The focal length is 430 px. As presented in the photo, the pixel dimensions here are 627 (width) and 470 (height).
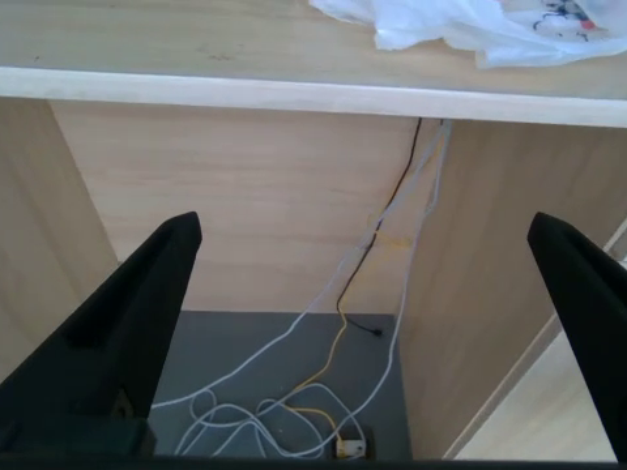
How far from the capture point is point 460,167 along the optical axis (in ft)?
2.367

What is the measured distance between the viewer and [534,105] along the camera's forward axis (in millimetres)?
279

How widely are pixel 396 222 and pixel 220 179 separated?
38.8 cm

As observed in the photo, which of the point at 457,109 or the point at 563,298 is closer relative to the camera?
the point at 563,298

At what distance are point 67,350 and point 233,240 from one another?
952mm

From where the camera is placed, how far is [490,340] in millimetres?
612

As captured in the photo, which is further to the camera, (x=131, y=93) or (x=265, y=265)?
(x=265, y=265)

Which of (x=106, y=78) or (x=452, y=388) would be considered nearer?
(x=106, y=78)

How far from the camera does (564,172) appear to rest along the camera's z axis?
1.436 ft

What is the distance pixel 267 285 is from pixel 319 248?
7.97 inches

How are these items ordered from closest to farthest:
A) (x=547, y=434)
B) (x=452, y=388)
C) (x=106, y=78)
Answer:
(x=106, y=78), (x=547, y=434), (x=452, y=388)

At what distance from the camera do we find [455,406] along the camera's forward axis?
73.9 cm

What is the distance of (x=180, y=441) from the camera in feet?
3.299

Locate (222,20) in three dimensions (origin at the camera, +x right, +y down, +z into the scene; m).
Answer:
(-0.068, -0.158, 0.326)

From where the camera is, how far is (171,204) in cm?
94.3

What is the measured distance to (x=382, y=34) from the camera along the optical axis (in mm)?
276

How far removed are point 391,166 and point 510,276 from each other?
14.27 inches

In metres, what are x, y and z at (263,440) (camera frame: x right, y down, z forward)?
(-0.120, 0.487, 1.007)

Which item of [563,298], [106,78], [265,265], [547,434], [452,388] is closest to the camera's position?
[563,298]

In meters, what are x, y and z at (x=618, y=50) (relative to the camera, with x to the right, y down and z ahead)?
(0.207, -0.126, 0.286)

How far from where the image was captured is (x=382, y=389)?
1090mm

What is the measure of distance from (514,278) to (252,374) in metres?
0.756

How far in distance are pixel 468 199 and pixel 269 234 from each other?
1.557 feet
